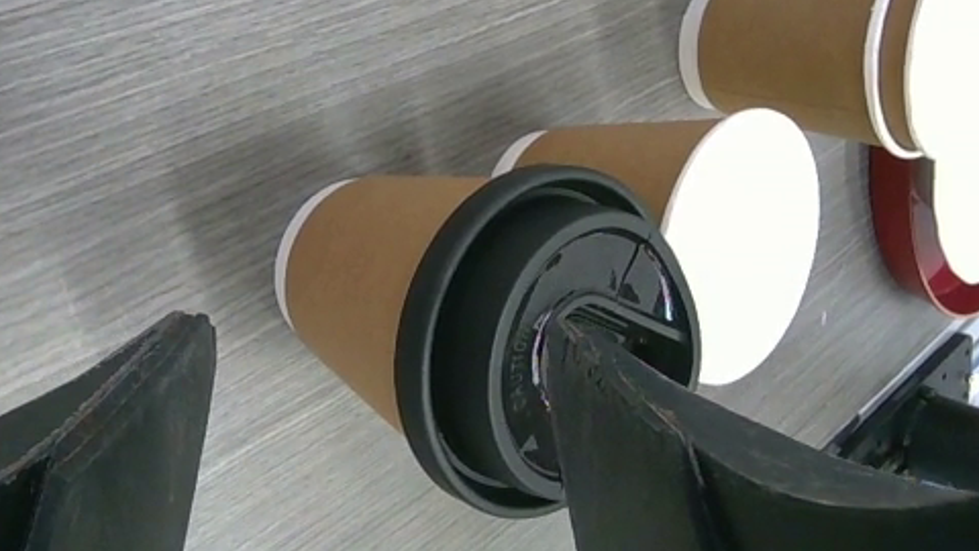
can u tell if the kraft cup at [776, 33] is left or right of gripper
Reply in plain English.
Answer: With the gripper as reference, the kraft cup at [776, 33] sits to the right.
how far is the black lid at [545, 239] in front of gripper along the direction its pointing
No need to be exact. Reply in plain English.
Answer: The black lid at [545, 239] lies ahead of the gripper tips, along the gripper axis, by 3 cm.
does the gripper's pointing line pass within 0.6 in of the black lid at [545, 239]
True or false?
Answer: False
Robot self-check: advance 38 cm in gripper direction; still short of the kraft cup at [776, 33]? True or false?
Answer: False
